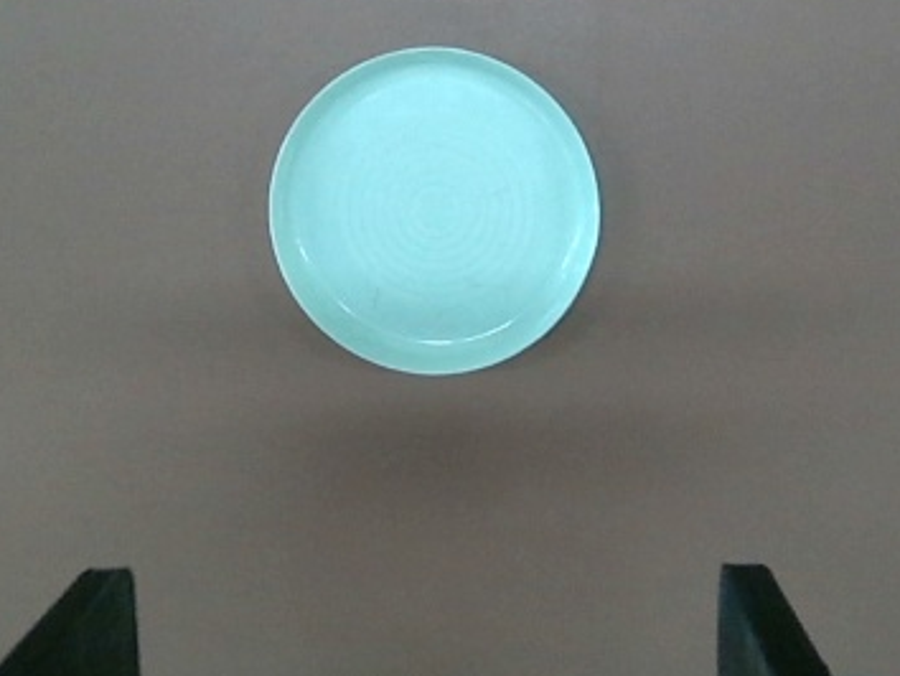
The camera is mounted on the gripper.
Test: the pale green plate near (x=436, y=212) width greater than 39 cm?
Nope.
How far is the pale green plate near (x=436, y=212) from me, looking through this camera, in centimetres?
56.6 cm.
